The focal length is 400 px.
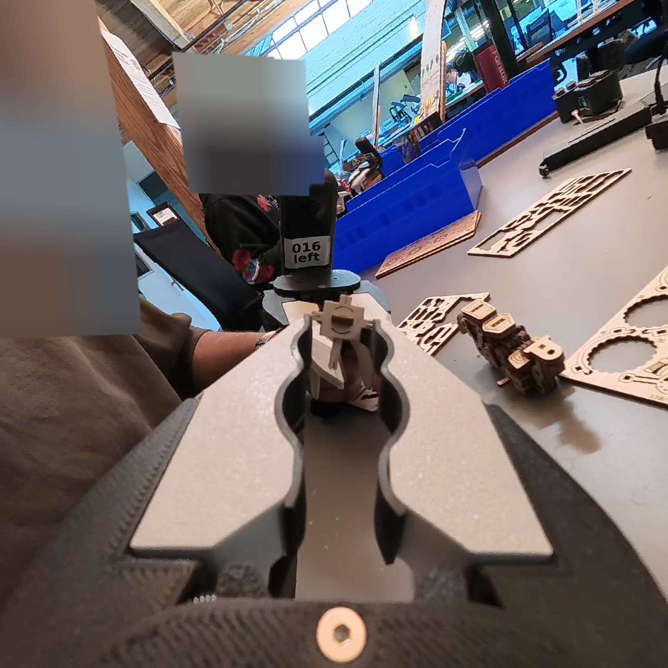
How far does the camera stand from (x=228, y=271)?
1.68 metres

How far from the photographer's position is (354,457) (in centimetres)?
29.8

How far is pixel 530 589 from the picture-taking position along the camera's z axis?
0.183 ft

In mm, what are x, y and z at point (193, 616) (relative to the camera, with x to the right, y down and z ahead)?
(-18, 36, 50)

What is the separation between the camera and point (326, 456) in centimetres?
31.9

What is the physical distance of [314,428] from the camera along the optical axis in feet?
1.22

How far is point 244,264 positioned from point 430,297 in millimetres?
996

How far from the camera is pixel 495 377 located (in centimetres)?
27.9

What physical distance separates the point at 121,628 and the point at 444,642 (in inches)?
1.67

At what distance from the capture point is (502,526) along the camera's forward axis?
0.211 feet

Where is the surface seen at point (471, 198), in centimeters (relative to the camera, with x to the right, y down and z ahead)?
(21.2, -20.4, 63.0)

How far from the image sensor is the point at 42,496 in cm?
23.0

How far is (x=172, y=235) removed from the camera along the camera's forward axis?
5.184 ft

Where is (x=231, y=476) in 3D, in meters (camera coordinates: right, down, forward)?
(-0.019, 0.027, 0.074)
